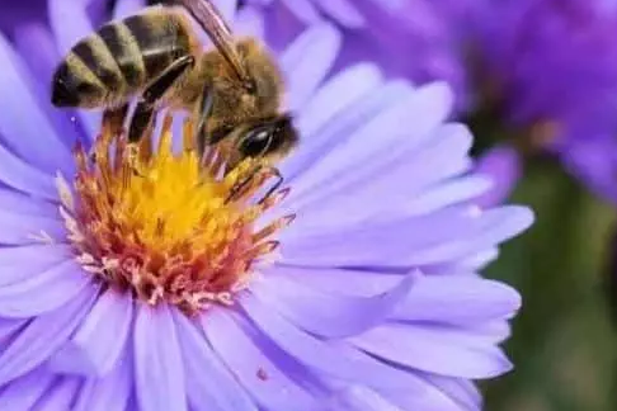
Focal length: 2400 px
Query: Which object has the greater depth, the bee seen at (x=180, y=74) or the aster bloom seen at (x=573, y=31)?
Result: the aster bloom
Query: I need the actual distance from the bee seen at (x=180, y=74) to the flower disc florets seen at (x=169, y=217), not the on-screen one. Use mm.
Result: approximately 8mm
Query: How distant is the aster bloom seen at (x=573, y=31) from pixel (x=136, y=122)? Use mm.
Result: approximately 46mm
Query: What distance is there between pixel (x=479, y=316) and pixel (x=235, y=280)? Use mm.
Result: approximately 14mm
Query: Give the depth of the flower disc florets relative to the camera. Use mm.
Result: approximately 127mm
